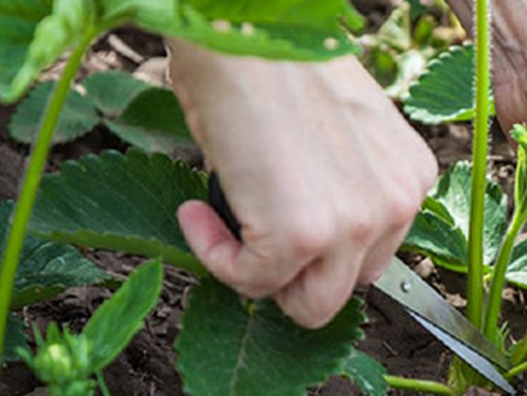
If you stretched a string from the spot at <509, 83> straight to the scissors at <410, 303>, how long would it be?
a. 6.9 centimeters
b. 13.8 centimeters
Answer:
b
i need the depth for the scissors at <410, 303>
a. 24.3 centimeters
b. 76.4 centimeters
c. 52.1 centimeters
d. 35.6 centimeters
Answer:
b
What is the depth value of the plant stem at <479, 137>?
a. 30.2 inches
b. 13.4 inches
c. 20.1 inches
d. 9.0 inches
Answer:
a
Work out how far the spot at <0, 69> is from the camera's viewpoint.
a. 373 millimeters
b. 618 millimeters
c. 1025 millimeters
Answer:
b
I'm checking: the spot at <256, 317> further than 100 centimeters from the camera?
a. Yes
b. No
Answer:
b
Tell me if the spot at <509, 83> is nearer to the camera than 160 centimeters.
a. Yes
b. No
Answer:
a
